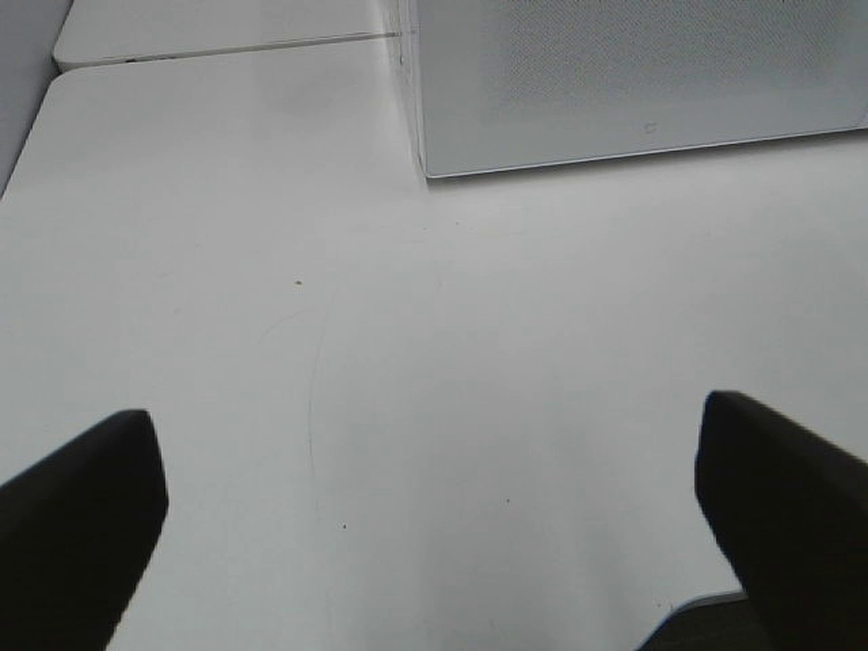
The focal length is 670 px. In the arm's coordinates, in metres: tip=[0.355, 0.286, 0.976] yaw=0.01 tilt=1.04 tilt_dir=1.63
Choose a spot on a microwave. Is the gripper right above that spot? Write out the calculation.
Microwave: at (517, 82)
Spot straight below the gripper: below the picture
Offset right in the picture ~ 0.050 m
Offset up in the picture ~ 0.340 m
Picture right, in the arm's axes = (cos(yaw), sin(yaw)) = (cos(0.01), sin(0.01)) = (1.000, 0.010)
Picture up, in the arm's axes = (-sin(yaw), cos(yaw)) = (-0.010, 1.000)
Move = offset right * picture right + offset up * picture up = 0.050 * (1.000, 0.010) + 0.340 * (-0.010, 1.000) = (0.047, 0.341) m
New position = tip + move = (0.355, 0.286) + (0.047, 0.341) = (0.402, 0.627) m
Length of the move = sqrt(0.047**2 + 0.341**2) = 0.344 m
Lined up (within 0.02 m)? 0.344 >= 0.02, so no
